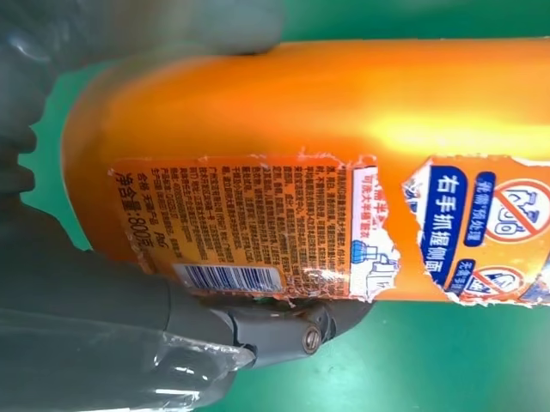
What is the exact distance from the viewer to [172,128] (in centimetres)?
10.0

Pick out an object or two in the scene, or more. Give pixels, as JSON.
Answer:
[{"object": "bottle", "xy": [437, 112]}]

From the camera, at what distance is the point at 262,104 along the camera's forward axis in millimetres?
97

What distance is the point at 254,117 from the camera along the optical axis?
0.318 ft

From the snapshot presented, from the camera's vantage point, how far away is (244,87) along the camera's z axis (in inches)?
3.85

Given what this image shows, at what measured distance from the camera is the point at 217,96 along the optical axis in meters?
0.098
